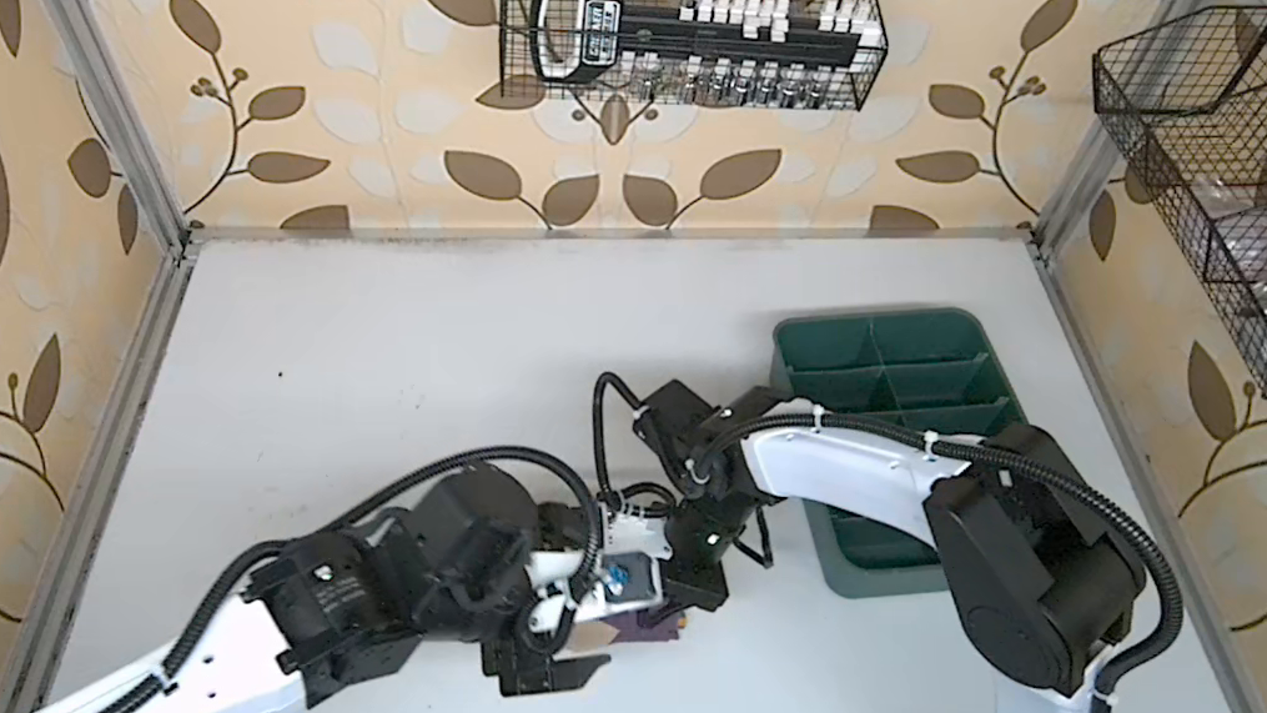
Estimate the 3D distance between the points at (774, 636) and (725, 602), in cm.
11.7
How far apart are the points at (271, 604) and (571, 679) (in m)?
0.228
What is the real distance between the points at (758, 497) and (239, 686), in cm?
38.4
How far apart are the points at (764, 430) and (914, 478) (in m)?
0.130
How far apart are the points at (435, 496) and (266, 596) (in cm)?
10.7
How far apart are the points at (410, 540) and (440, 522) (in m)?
0.025
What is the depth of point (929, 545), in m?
0.524
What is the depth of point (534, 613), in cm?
62.5
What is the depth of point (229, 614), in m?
0.499
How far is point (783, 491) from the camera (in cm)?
66.3
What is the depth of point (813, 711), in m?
0.849
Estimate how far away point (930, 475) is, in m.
0.555
